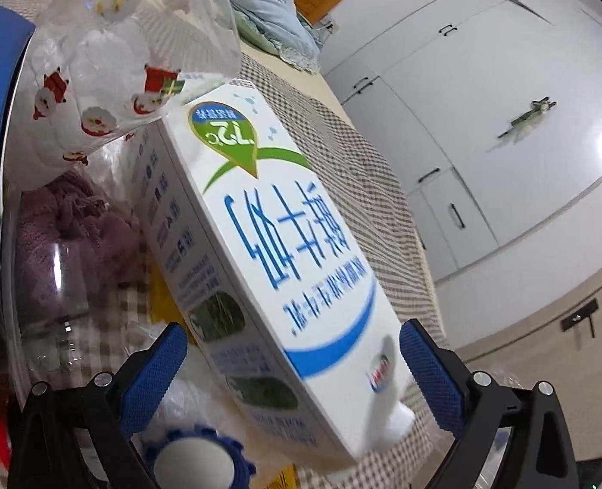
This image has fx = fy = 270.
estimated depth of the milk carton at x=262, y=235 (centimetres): 11.5
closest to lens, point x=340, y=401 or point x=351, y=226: point x=340, y=401
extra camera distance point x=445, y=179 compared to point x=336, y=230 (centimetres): 95.8
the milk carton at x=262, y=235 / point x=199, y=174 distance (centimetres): 3.9
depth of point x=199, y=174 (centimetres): 10.7
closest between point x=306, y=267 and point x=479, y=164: point x=306, y=267
